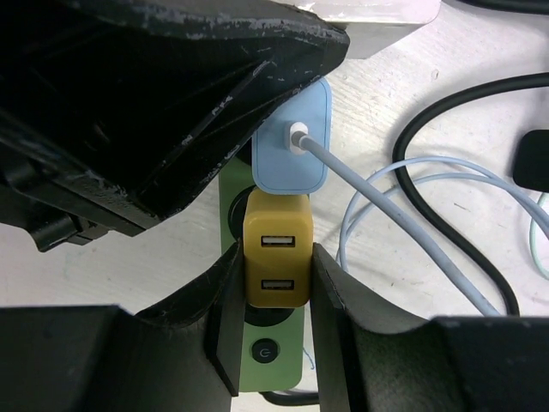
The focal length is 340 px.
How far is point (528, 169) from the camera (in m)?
0.195
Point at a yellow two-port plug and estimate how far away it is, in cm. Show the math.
Pixel: (279, 219)
Opposite edges: (244, 248), (311, 248)
Apparent size = 311 - 244 = 67 px
True size ~ 2.5 cm
Depth = focal length * true size / apparent size = 340 * 2.5 / 67 = 12.7 cm
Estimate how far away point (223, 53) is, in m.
0.072
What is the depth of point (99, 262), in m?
0.201
